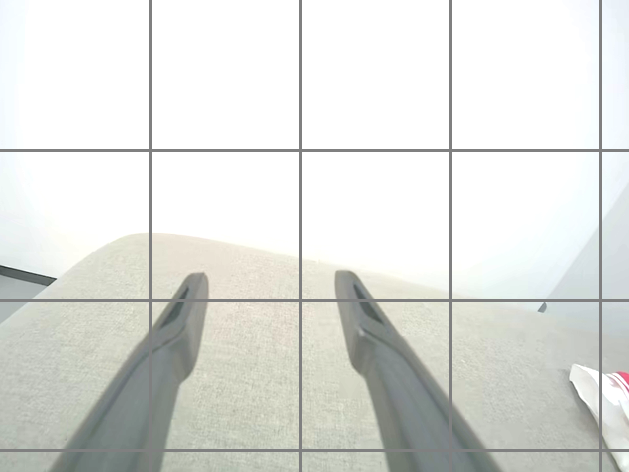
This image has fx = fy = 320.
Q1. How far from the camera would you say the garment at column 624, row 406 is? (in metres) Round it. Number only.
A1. 0.31

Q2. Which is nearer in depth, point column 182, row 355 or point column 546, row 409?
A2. point column 182, row 355

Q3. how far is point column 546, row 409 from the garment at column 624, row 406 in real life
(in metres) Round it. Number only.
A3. 0.07

